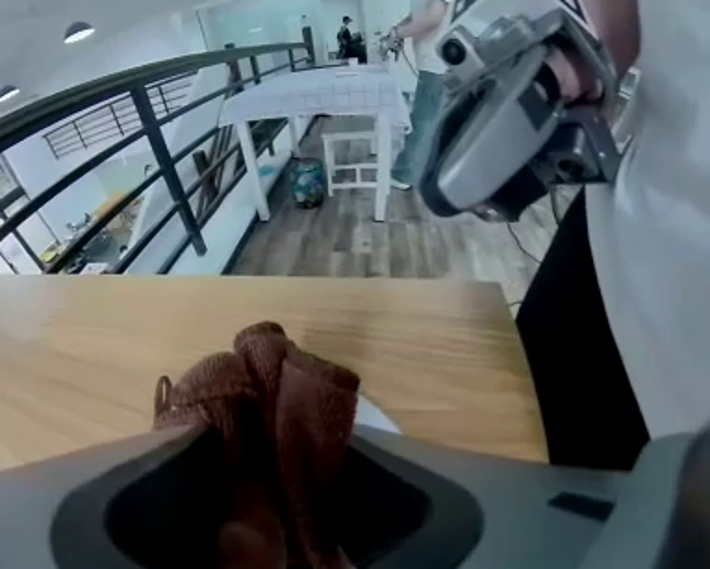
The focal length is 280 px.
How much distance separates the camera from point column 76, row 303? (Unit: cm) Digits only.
20.8
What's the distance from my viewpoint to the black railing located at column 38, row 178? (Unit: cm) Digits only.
314.6
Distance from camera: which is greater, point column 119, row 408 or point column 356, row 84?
point column 356, row 84
